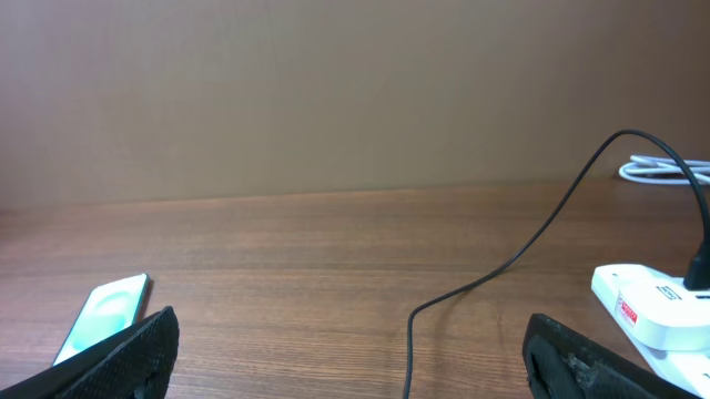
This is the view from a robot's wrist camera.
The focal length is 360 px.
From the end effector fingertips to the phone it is 16.5 in.
